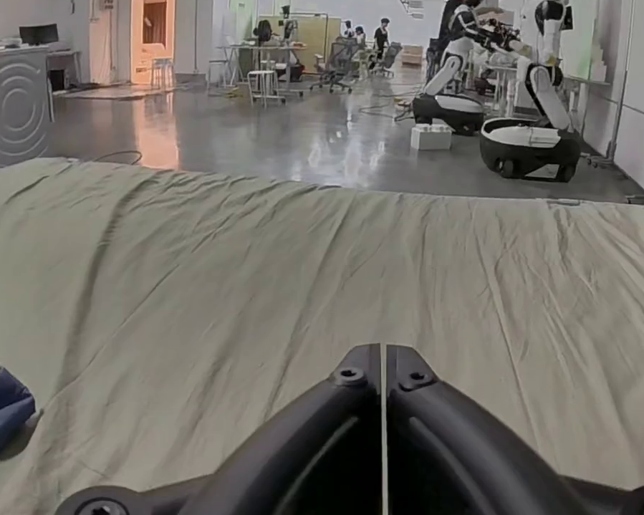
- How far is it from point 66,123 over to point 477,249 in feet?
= 16.6
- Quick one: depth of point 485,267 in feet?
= 2.0
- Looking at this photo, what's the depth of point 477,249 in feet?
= 2.2
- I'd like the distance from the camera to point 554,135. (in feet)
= 7.4
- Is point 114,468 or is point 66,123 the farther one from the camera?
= point 66,123
